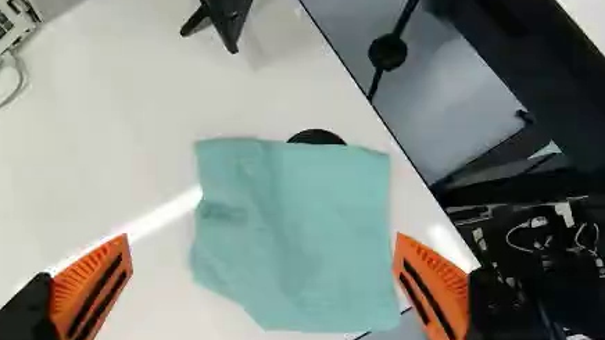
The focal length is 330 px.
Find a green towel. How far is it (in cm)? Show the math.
Location: (292, 217)
Opposite edges: (295, 143), (295, 329)
Size in pixels = 329 - 143 = 186 px
Physical size: about 20.8 cm
Depth = focal length * physical size / size in pixels = 330 * 20.8 / 186 = 36.9 cm
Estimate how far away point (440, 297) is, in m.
0.13
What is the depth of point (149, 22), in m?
0.45
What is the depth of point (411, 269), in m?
0.16
